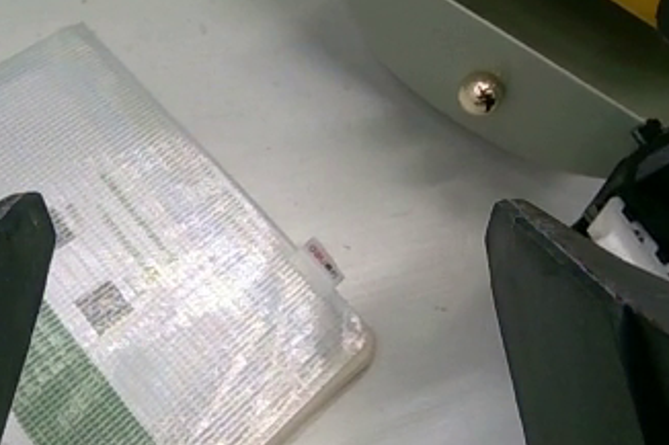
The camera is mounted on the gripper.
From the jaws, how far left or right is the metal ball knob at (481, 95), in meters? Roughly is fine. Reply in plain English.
Relative to the jaws, the side-to-side position of the metal ball knob at (481, 95) is 0.10 m to the right.
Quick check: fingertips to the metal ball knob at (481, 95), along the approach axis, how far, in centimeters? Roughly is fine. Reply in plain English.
Projected onto the approach axis, the distance from the fingertips to the metal ball knob at (481, 95) comes to 19 cm.
